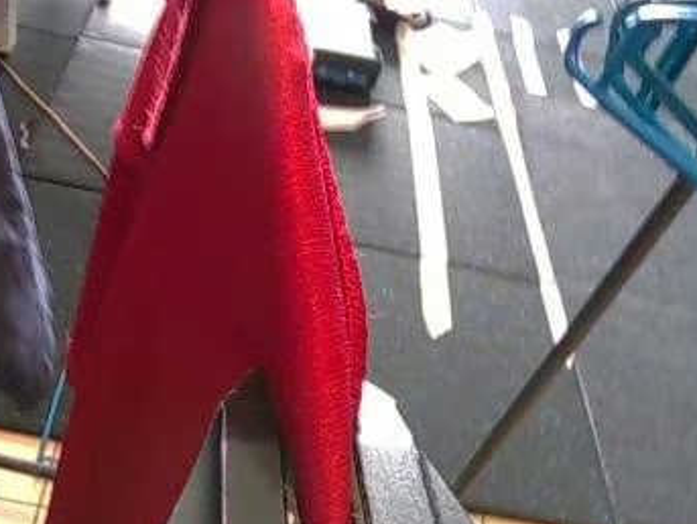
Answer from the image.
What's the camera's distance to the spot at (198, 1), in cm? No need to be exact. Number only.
14
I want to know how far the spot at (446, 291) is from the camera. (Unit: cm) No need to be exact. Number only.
130
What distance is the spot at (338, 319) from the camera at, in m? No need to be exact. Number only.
0.08
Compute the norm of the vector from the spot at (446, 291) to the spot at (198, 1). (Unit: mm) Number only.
1175
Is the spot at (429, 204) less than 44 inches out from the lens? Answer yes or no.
no
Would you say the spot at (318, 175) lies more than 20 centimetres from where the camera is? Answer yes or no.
no
